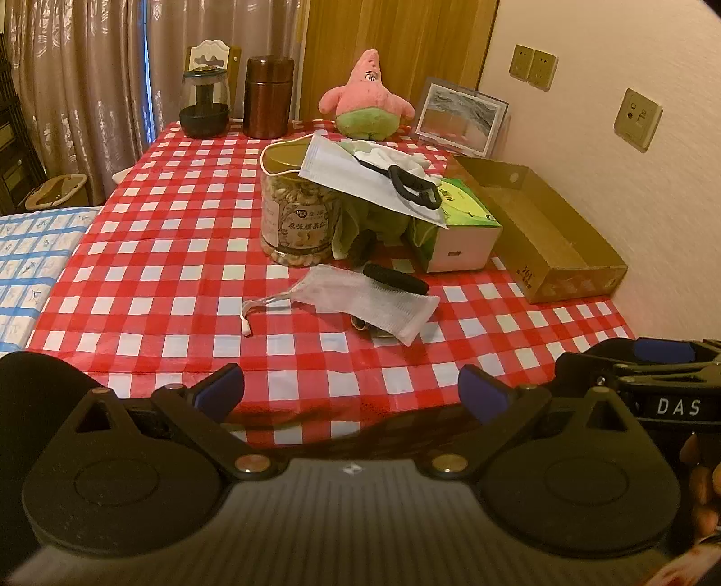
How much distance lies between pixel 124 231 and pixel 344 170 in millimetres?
348

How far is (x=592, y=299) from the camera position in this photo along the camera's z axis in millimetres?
446

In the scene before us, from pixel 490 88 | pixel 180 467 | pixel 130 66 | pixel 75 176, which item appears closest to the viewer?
pixel 180 467

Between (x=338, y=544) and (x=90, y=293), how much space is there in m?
0.439

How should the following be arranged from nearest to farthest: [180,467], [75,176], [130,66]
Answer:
[180,467], [130,66], [75,176]

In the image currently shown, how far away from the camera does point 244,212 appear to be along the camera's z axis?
0.493 m

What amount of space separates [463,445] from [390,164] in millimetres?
350

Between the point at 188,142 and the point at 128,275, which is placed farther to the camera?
the point at 188,142

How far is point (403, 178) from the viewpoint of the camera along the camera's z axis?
379 mm

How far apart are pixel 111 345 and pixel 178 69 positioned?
1.666m

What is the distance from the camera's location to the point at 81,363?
0.264 meters

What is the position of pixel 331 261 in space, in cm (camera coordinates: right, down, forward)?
(-2.6, -3.2, 43.9)

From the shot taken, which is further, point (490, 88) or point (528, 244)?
point (490, 88)

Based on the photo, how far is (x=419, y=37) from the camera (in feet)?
2.328

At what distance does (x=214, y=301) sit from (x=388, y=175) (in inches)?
9.65

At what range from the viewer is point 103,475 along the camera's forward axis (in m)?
0.045

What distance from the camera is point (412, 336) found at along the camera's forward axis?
31.4 centimetres

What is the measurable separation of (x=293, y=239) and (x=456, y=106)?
2.029 feet

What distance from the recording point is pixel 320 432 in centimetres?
29.0

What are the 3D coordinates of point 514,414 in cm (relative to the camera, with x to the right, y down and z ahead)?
(4.3, 3.4, 7.7)

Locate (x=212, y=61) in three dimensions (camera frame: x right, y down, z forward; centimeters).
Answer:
(-56.5, -90.5, 105.4)

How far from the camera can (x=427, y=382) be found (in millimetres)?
318

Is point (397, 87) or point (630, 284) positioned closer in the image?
point (630, 284)
